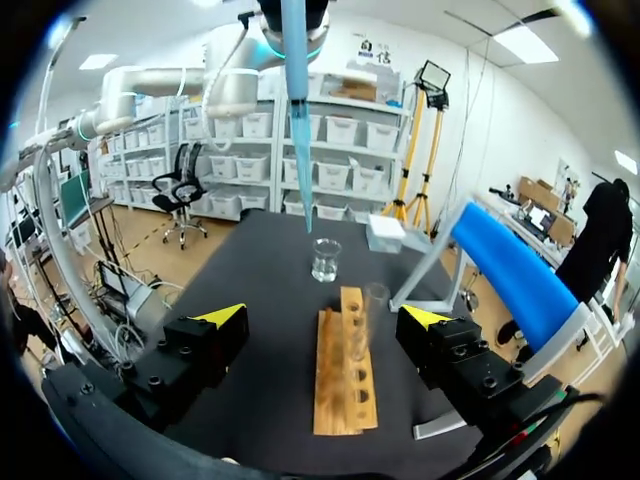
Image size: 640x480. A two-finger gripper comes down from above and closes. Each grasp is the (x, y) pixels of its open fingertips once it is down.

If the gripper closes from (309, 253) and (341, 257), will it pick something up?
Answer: Yes

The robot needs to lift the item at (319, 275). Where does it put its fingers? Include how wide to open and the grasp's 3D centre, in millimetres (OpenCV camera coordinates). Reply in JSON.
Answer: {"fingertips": [[308, 255], [343, 259]], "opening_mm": 83, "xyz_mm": [4, 55, 491]}

